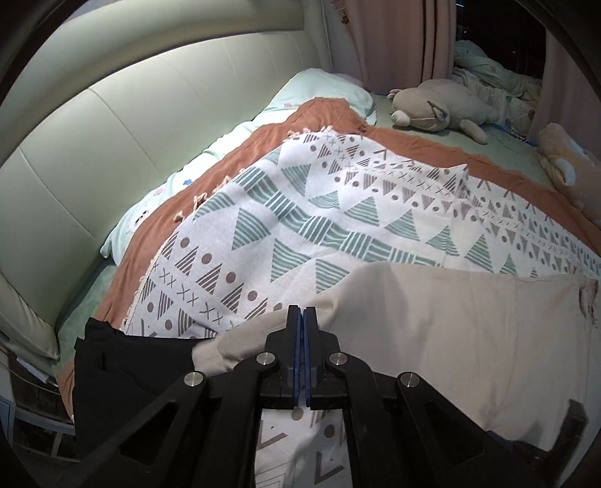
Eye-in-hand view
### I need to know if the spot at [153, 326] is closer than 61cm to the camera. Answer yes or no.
Yes

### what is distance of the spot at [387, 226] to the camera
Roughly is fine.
38cm

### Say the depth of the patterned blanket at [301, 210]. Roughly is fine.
41cm

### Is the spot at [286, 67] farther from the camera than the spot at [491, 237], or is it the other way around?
The spot at [286, 67]

